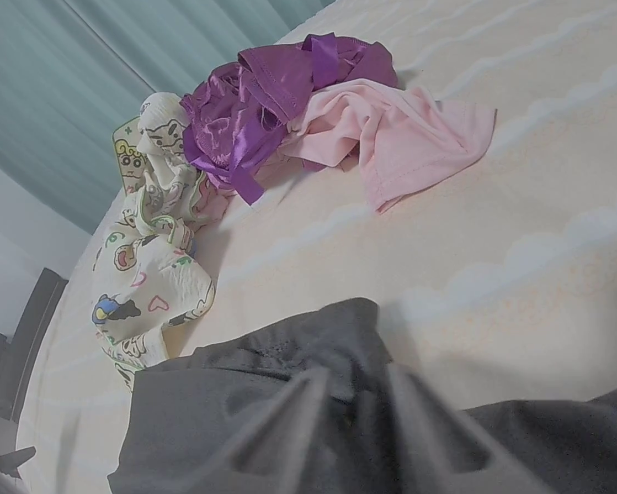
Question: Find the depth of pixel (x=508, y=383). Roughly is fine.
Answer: It's 0.08 meters away.

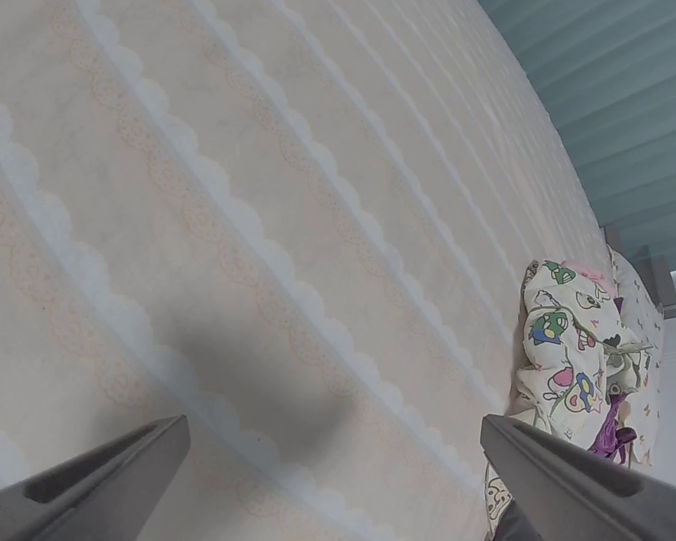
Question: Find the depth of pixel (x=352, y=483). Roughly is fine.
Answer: It's 0.17 meters away.

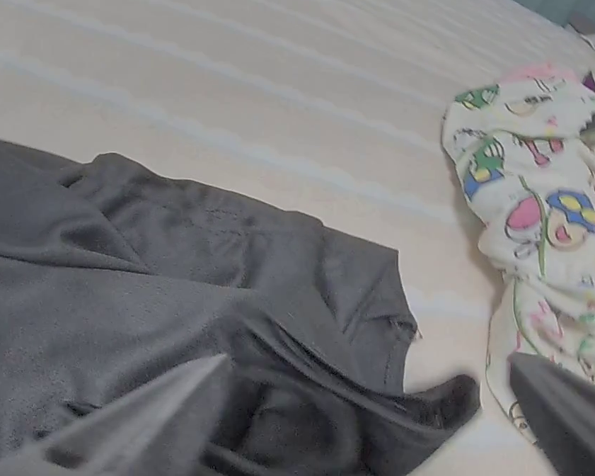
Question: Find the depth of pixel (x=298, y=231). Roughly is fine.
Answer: It's 0.19 meters away.

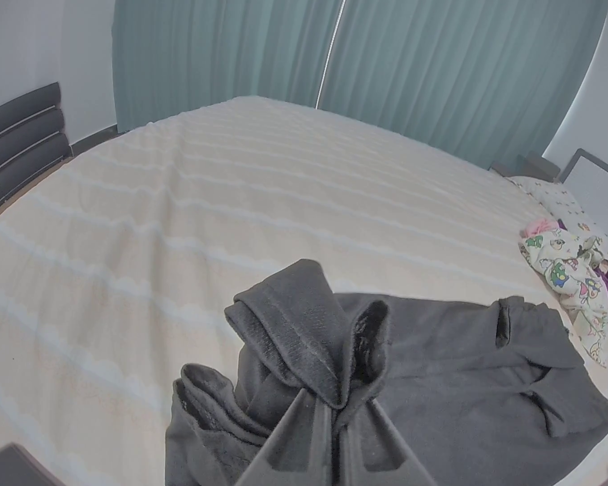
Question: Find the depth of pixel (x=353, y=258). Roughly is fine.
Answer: It's 0.27 meters away.

